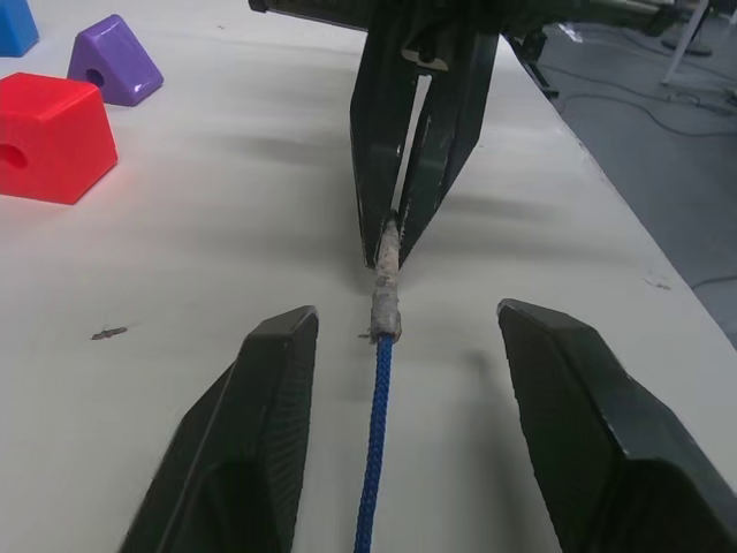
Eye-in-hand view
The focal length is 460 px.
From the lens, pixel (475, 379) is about 0.108 m away.
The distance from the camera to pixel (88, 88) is 0.142 m.
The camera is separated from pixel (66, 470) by 0.085 m.
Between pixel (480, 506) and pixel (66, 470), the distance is 0.080 m.
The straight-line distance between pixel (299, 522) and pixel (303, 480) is 0.007 m.
